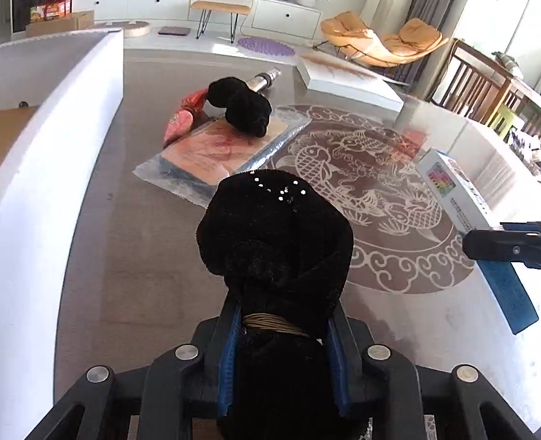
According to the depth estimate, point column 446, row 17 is 72.0 inches from the camera.
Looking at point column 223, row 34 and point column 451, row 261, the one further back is point column 223, row 34.
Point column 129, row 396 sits 2.5 inches from the camera.
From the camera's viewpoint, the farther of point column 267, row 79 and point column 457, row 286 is point column 267, row 79.
